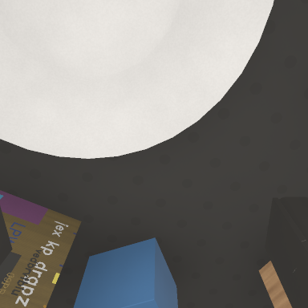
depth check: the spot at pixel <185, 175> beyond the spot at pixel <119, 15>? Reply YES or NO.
YES
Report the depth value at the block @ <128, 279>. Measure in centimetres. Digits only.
13.9
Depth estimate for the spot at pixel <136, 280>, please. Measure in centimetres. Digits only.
13.7
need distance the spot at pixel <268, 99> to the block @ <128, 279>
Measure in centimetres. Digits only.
11.1
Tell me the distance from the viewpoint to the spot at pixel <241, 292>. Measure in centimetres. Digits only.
17.8
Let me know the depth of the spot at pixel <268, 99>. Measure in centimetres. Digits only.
12.8
